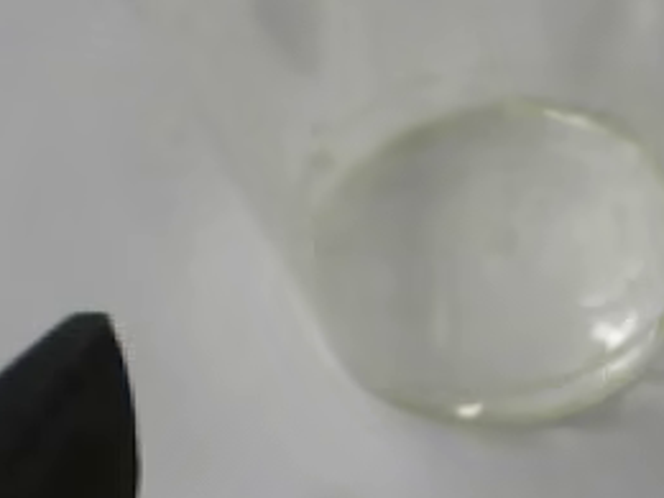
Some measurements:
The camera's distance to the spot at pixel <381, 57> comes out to 18.6 centimeters.
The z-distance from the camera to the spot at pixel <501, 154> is 17.1 centimeters.
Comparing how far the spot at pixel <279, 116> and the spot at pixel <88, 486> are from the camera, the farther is the spot at pixel <279, 116>.
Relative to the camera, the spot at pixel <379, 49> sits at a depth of 18.7 centimeters.
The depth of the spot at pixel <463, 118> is 17.6 centimeters.
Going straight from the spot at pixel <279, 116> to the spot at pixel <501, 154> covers 3.3 centimeters.
